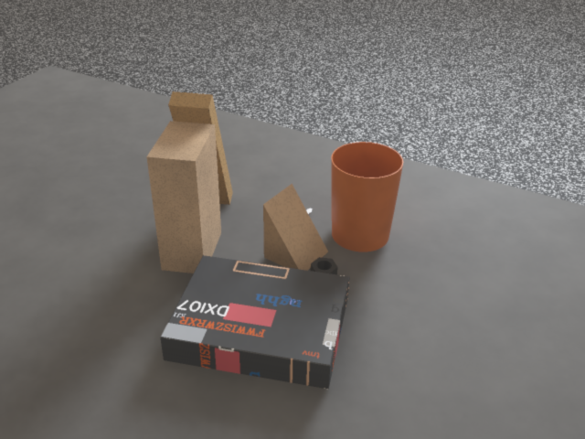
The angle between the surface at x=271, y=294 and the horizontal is 0 deg.
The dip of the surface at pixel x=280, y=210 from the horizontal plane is 54 deg.
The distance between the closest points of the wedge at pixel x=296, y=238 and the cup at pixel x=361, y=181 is 1.8cm.
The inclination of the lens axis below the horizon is 35 deg.
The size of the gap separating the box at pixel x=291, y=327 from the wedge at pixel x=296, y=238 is 2.7cm.
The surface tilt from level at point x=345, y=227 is 87 deg.
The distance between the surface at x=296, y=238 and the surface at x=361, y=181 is 9.6cm.
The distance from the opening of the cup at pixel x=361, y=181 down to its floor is 9.8cm.
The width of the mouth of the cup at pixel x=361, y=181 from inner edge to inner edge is 7.7cm.
